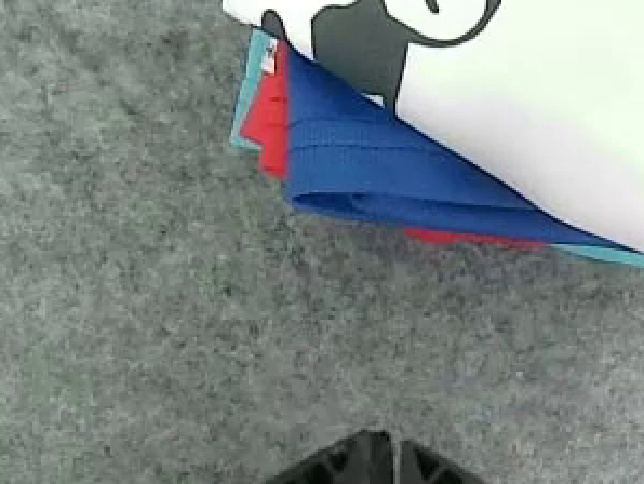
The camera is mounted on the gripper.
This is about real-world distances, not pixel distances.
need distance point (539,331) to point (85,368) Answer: I'd say 12.5 cm.
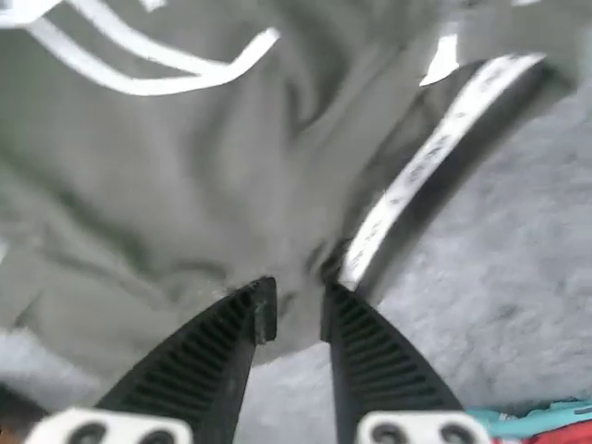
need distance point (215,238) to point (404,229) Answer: I'd say 8.5 cm.
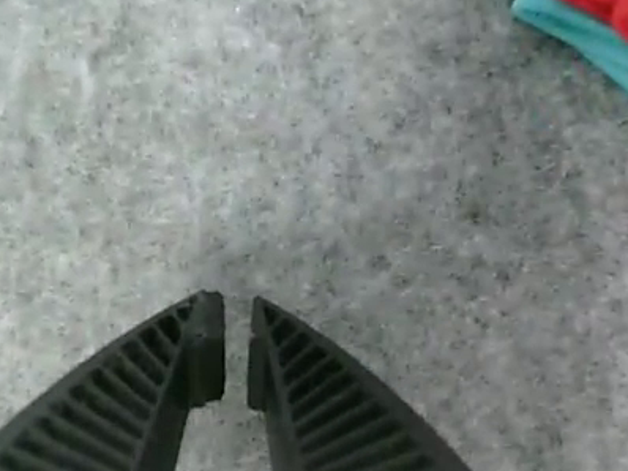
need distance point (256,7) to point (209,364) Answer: I'd say 6.9 cm.
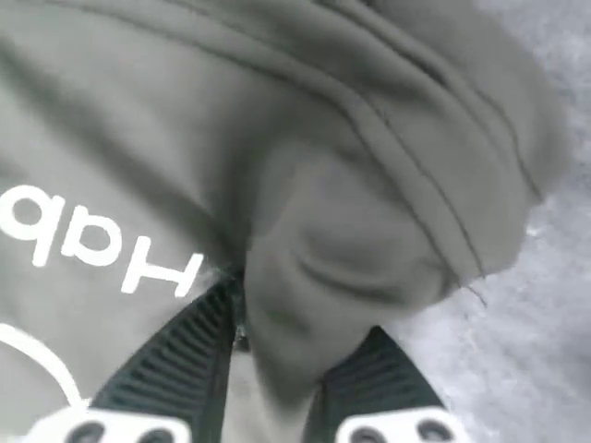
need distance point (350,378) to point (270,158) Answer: I'd say 6.1 cm.
